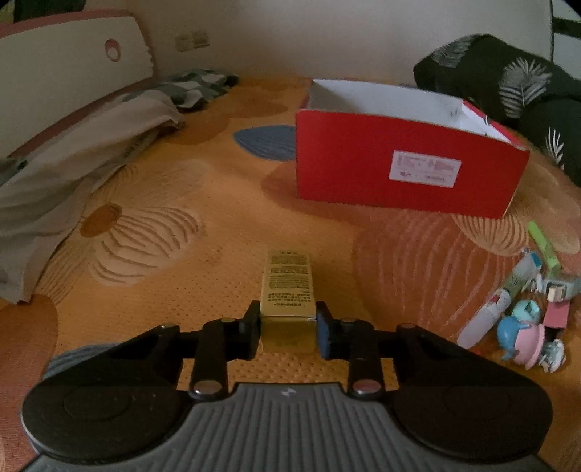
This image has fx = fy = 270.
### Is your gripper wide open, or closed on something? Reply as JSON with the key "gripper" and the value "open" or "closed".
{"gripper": "closed"}

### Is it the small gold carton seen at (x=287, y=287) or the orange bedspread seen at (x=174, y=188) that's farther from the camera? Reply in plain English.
The orange bedspread, I'd say.

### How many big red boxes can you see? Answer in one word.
One

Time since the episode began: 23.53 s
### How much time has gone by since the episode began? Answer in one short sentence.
23.53 s have gone by since the episode began.

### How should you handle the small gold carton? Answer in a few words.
Grip its sides gently, without crushing

